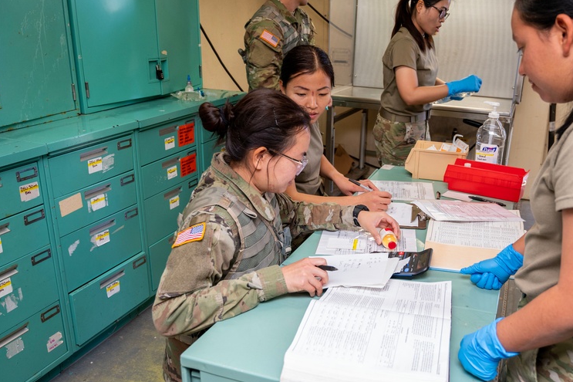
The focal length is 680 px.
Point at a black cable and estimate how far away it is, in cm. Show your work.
Position in the image: (218, 57)
Endpoints: (198, 25), (241, 91)
Size in the image = √((241 - 198)² + (91 - 25)²) = 79 px
Real size ≈ 45.3 cm
Depth = focal length × real size / size in the image = 680 × 45.3 / 79 = 389.9 cm
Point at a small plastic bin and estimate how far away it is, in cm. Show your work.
Position in the image: (487, 179)
Endpoints: (444, 174), (524, 184)
Size in the image = √((524 - 444)² + (184 - 174)²) = 81 px
Real size ≈ 29.2 cm
Depth = focal length × real size / size in the image = 680 × 29.2 / 81 = 245.1 cm
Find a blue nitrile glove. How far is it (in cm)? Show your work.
Position in the image: (483, 352)
Endpoints: (475, 376), (495, 319)
Size in the image = √((495 - 475)² + (376 - 319)²) = 60 px
Real size ≈ 13.3 cm
Depth = focal length × real size / size in the image = 680 × 13.3 / 60 = 150.7 cm
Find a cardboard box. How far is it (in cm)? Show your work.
Position in the image: (429, 160)
Endpoints: (404, 163), (466, 155)
Size in the image = √((466 - 404)² + (163 - 155)²) = 63 px
Real size ≈ 24.6 cm
Depth = focal length × real size / size in the image = 680 × 24.6 / 63 = 265.5 cm
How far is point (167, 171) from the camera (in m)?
3.008
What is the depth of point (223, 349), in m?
1.590
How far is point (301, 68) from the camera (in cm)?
234.3
